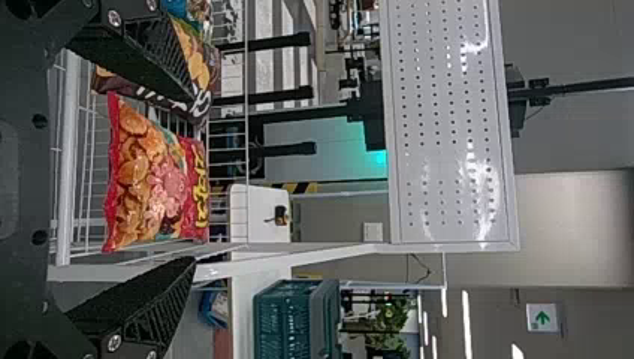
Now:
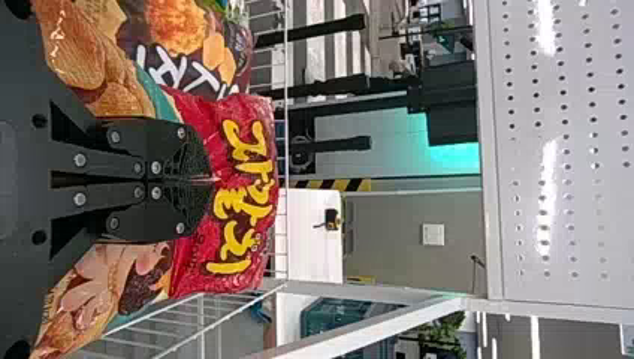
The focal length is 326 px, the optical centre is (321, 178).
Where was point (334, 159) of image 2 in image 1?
[281, 163]
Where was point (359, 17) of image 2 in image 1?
[305, 34]
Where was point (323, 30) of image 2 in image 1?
[271, 44]
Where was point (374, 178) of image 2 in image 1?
[320, 182]
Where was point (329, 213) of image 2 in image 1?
[278, 209]
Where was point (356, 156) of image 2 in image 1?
[302, 160]
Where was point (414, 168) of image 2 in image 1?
[356, 172]
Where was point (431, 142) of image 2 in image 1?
[368, 148]
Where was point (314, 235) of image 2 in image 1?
[265, 229]
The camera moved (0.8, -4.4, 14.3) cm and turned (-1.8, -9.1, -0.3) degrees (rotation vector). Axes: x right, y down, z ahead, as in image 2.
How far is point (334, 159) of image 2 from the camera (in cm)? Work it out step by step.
In image 1: (281, 163)
Lens distortion: small
With the camera's turn undone = (281, 163) rotated by (1.8, 9.1, 0.3) degrees = (333, 153)
Parallax in y = 153 - 159 = -6 px, too small to triangulate
Depth by eye ≈ 220.1 cm
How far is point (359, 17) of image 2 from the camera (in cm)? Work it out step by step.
In image 1: (305, 34)
Lens distortion: small
With the camera's turn undone = (305, 34) rotated by (1.8, 9.1, 0.3) degrees = (358, 21)
Parallax in y = 21 - 17 = 4 px, too small to triangulate
Depth by eye ≈ 161.4 cm
